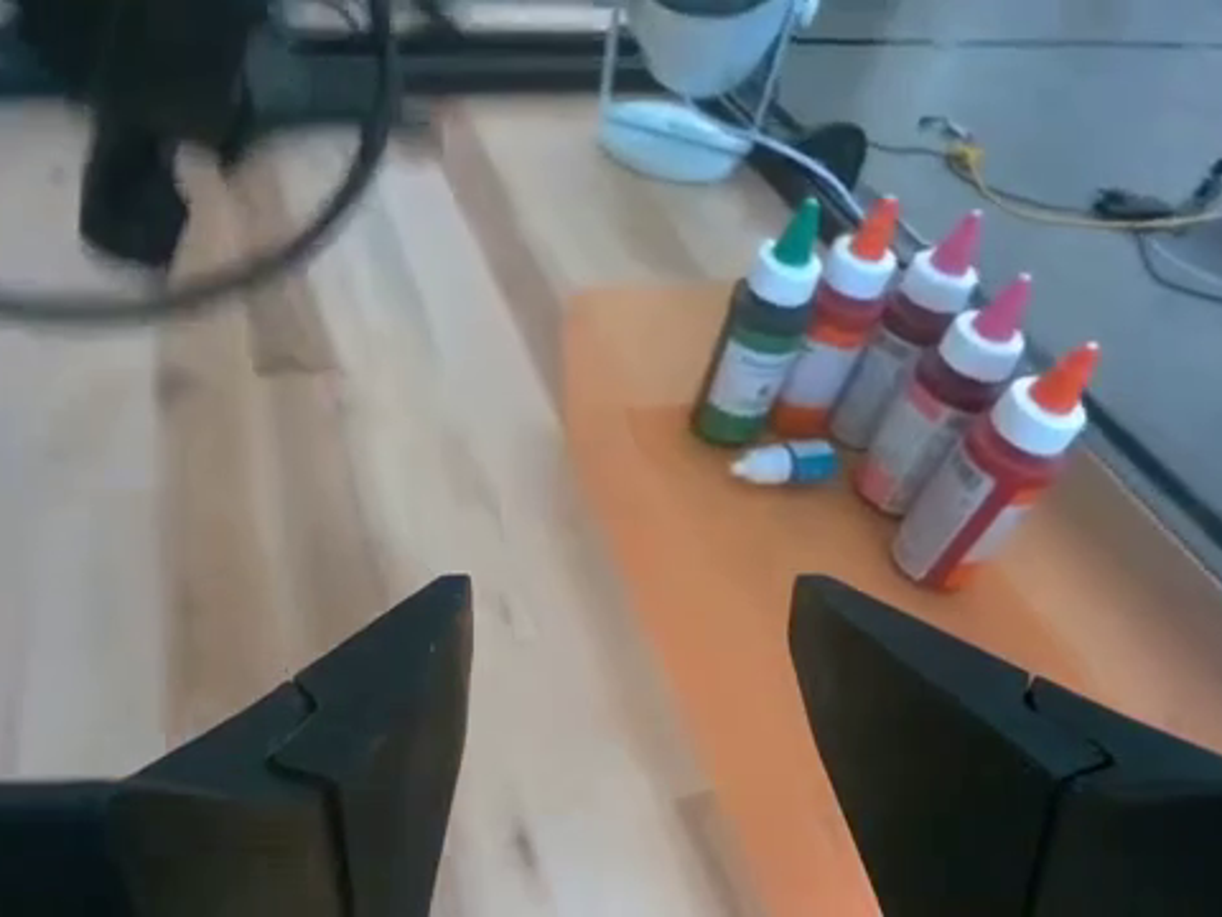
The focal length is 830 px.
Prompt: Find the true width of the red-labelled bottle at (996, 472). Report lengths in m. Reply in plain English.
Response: For the red-labelled bottle at (996, 472), the width is 0.033 m.

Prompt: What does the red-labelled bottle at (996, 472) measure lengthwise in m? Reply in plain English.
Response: In real life, the red-labelled bottle at (996, 472) is about 0.116 m long.

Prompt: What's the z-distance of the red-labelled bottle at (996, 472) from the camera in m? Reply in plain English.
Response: The distance from the camera to the red-labelled bottle at (996, 472) is 0.301 m.

